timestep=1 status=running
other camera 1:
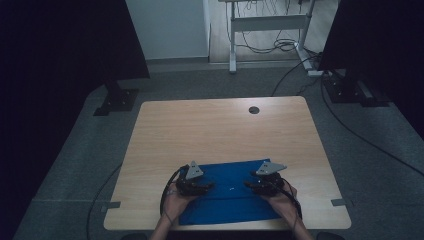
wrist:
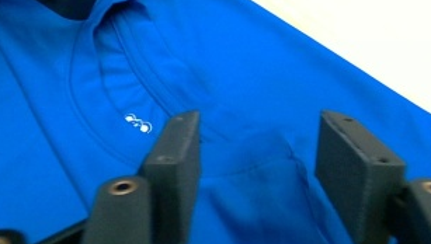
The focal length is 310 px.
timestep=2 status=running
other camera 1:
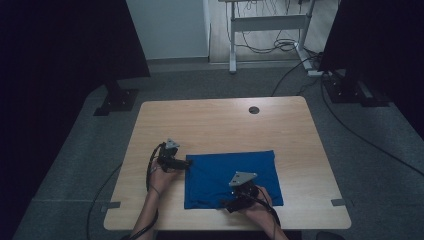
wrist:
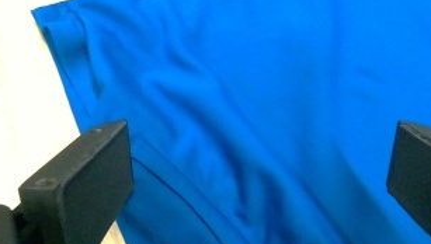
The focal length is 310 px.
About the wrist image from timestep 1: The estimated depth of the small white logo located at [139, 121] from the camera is 147 millimetres.
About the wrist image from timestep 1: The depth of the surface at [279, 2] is 198 millimetres.
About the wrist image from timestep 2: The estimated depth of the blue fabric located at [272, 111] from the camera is 131 millimetres.
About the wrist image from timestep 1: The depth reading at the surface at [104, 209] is 62 millimetres.
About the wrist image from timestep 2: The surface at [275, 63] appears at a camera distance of 145 millimetres.
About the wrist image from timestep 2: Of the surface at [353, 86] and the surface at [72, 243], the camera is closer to the surface at [72, 243].
